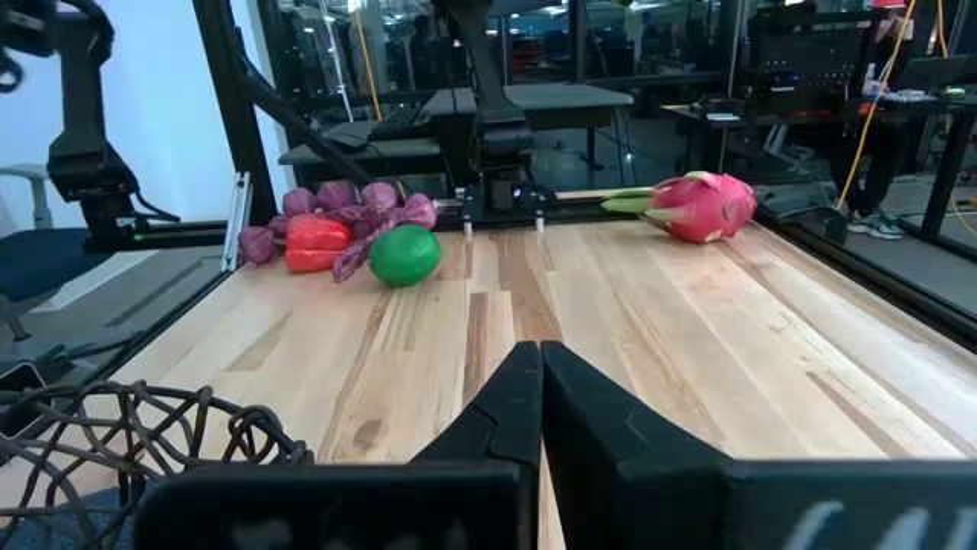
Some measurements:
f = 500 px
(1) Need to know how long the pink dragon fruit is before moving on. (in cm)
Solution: 20.1 cm
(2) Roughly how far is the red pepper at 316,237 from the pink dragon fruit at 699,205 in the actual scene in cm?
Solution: 47.6 cm
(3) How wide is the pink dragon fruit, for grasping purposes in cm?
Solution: 7.6 cm
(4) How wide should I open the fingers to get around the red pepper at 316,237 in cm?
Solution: 7.8 cm
